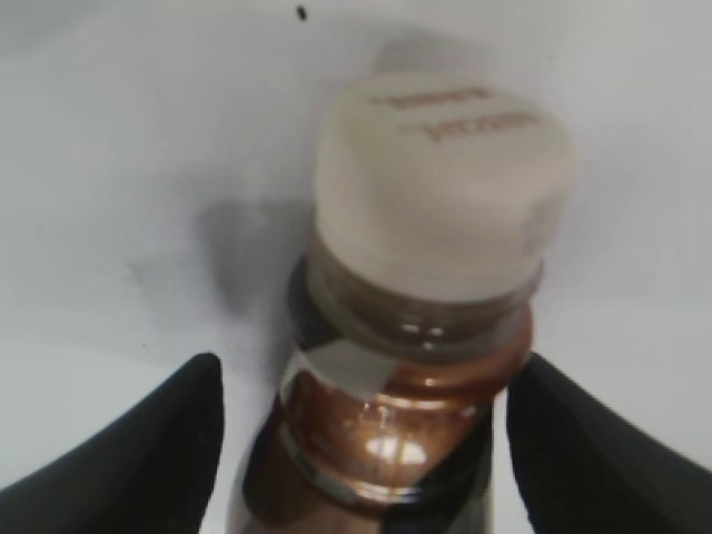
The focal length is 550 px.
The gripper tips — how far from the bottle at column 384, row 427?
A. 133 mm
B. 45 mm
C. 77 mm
B.
